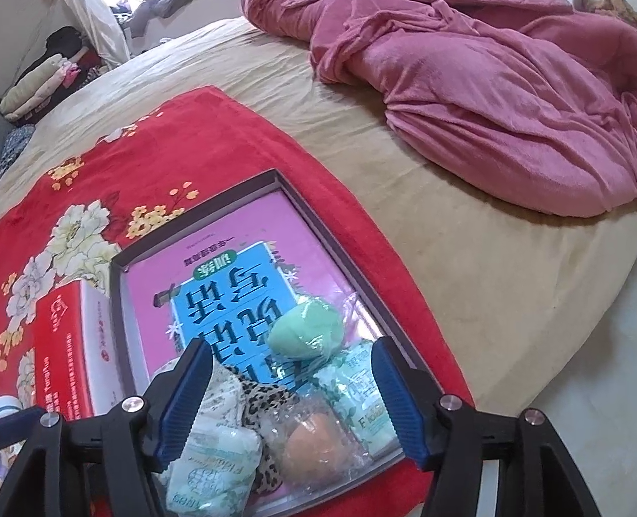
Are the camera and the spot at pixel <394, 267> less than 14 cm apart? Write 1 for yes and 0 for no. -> 0
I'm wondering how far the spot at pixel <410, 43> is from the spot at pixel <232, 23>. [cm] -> 133.6
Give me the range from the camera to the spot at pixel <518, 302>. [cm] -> 24.4
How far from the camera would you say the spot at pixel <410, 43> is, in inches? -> 12.0
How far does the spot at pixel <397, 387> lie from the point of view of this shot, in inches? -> 3.6
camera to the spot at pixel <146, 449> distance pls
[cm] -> 5.7
